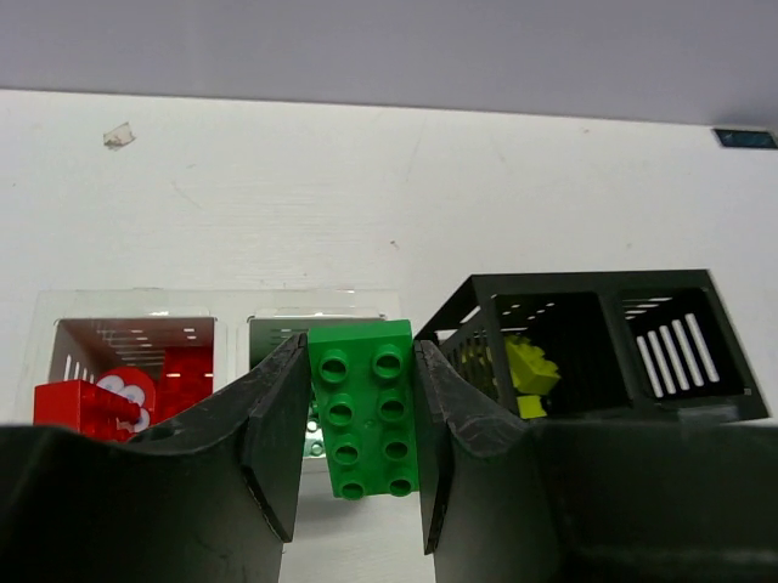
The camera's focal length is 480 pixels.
### Would the gripper have to move left to line up with the black container at (x=663, y=327)?
A) No
B) Yes
A)

### Would a person carrying the black container at (x=663, y=327) over to the small green studded plastic brick at (x=362, y=361) have to move it toward the right or the left side of the photo?
A) right
B) left
B)

### i need to know: does the small green studded plastic brick at (x=362, y=361) go farther from the camera or closer to the camera when it's moved to the black container at (x=663, y=327)?
A) closer
B) farther
B)

